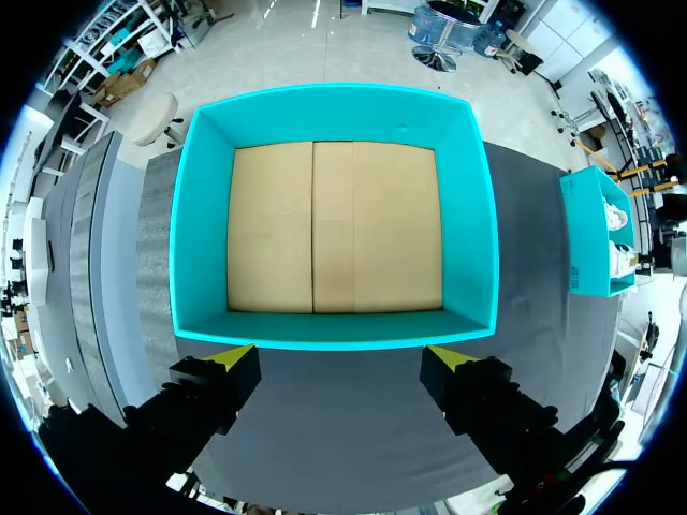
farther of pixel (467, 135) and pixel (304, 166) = pixel (304, 166)
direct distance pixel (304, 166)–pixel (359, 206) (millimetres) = 110
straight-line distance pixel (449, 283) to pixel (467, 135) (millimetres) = 218
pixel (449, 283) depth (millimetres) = 318
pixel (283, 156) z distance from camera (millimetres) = 339
